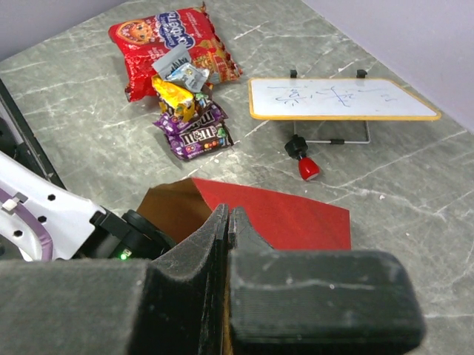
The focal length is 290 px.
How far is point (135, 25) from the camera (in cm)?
60.0
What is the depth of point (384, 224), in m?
0.516
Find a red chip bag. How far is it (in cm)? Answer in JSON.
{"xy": [144, 40], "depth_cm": 58.6}
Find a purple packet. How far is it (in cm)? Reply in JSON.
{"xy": [188, 144], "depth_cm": 55.5}
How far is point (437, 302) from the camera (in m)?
0.467
